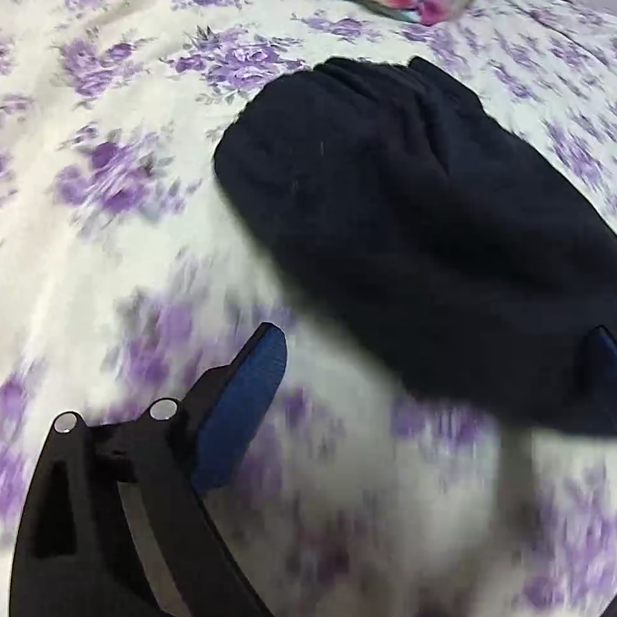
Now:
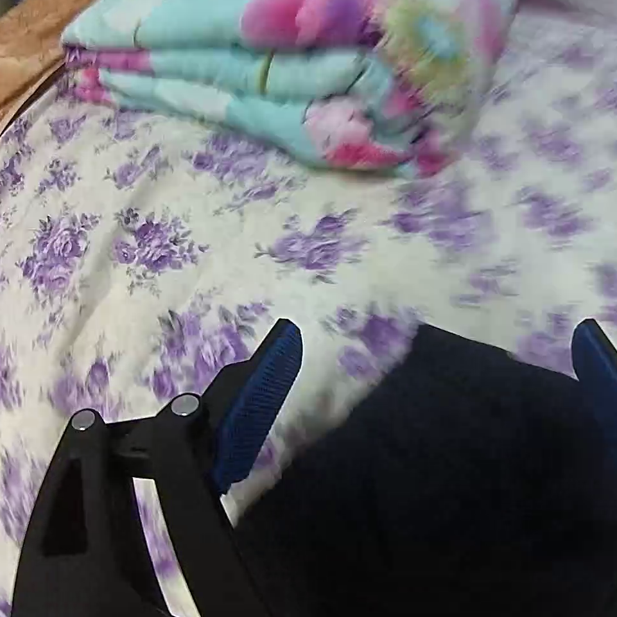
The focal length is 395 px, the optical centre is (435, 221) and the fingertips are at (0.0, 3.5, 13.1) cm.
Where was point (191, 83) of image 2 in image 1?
out of view
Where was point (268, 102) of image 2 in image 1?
out of view
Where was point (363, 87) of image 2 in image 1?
out of view
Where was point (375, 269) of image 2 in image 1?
[389, 49]
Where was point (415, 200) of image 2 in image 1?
[416, 30]
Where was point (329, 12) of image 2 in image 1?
out of view
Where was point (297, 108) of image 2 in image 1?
out of view
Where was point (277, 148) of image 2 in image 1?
out of view
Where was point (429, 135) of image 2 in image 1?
out of view
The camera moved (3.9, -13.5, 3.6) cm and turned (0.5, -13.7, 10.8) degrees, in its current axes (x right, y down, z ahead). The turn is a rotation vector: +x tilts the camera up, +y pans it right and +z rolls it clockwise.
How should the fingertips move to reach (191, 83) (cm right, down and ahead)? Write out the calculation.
Same point in image 1: out of view, so can't triangulate
Estimated depth ≈ 25.0 cm
Right of the camera ≈ -19.0 cm
Down from the camera ≈ -10.7 cm
Offset = (right, down, depth) − fingertips = (-19.0, -10.7, 25.0) − (0.0, 3.5, 13.1) = (-19.0, -14.2, 11.9) cm
Between the fingers? no
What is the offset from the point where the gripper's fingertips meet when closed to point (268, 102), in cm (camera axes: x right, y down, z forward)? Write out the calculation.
Same point in image 1: out of view, so can't triangulate
Estimated depth ≈ 24.5 cm
Right of the camera ≈ -11.5 cm
Down from the camera ≈ -8.2 cm
Offset = (right, down, depth) − fingertips = (-11.5, -8.2, 24.5) − (0.0, 3.5, 13.1) = (-11.5, -11.7, 11.4) cm
Between the fingers? no
